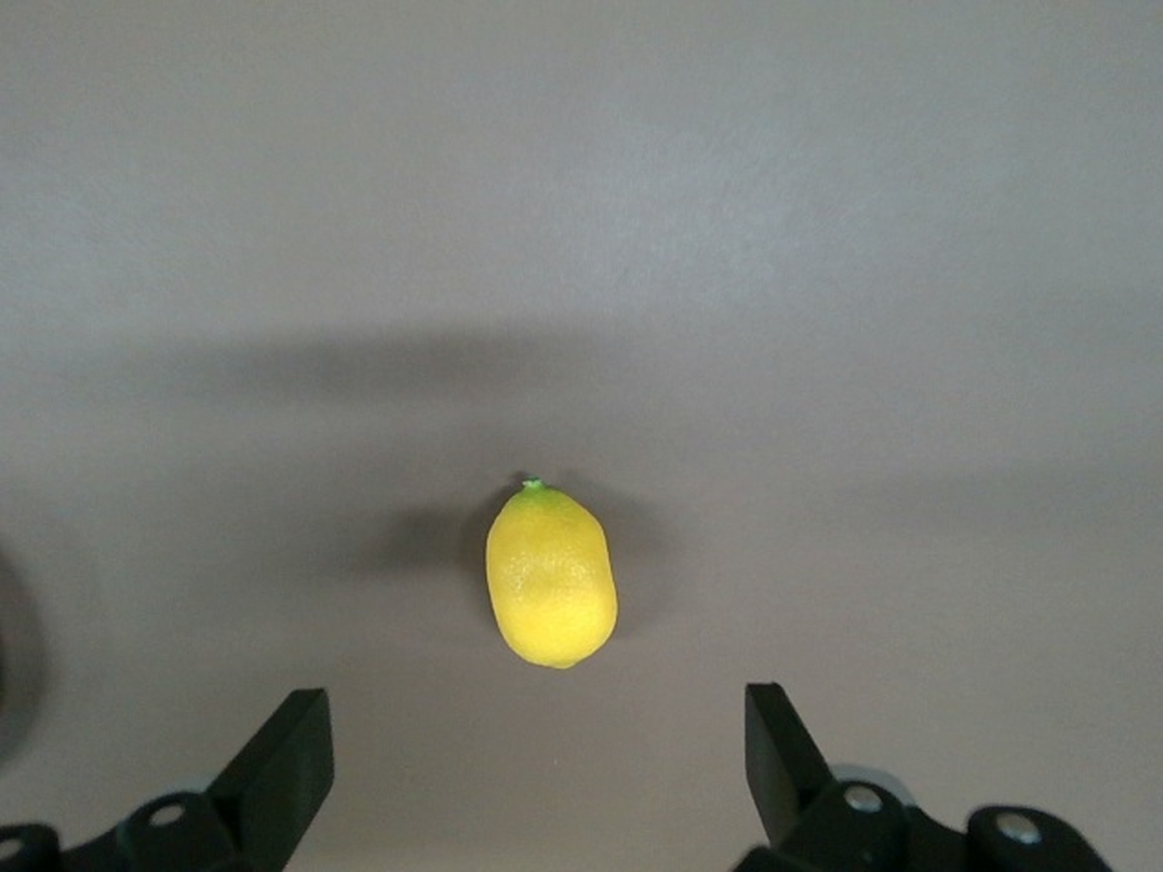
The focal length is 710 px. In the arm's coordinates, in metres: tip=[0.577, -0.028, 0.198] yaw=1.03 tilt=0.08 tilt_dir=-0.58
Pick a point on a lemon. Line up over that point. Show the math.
Lemon: at (547, 554)
Spot straight below the gripper: (561, 477)
Offset right in the picture ≈ -0.006 m
Offset up in the picture ≈ -0.023 m
Picture right, in the arm's axes = (cos(yaw), sin(yaw)) = (cos(1.03), sin(1.03)) = (0.515, 0.857)
Picture up, in the arm's axes = (-sin(yaw), cos(yaw)) = (-0.857, 0.515)
Move = offset right · picture right + offset up · picture up = -0.006 · (0.515, 0.857) + (-0.023) · (-0.857, 0.515) = (0.017, -0.017) m
Target = tip + move = (0.577, -0.028) + (0.017, -0.017) = (0.594, -0.045) m
Distance to move = √(0.017² + (-0.017)²) = 0.024 m
Lined up before moving (within 0.02 m)? 0.024 ≥ 0.02, so no
